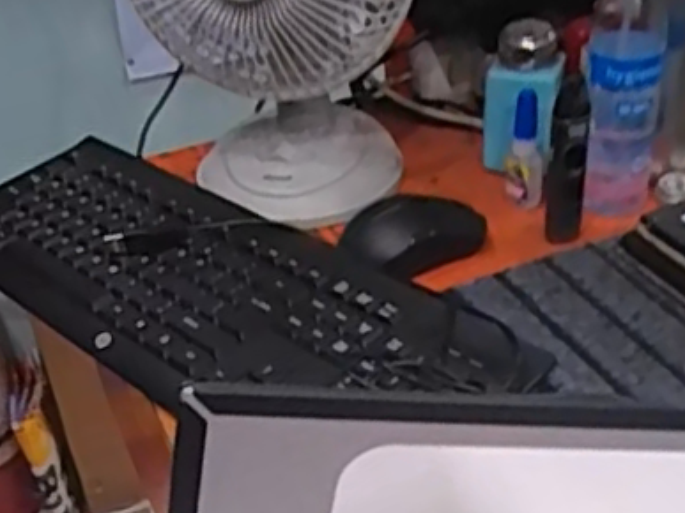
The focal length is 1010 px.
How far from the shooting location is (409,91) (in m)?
0.858

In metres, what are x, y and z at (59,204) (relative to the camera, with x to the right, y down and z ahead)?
(-0.205, -0.037, 0.738)

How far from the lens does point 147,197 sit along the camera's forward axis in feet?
2.383

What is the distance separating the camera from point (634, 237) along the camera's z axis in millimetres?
620

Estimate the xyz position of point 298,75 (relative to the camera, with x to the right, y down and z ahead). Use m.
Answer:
(-0.030, -0.123, 0.702)

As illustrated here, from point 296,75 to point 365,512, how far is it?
547mm

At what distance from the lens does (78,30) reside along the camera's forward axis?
1.402 metres

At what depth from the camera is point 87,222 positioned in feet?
2.320

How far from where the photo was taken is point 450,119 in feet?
2.709

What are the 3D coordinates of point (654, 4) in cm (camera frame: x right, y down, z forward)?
(18.9, -15.1, 62.4)

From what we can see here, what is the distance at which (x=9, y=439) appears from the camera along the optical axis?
1.454 meters

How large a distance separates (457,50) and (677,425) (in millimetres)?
662

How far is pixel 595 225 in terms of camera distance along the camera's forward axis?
2.234ft

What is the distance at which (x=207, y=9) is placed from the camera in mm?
676
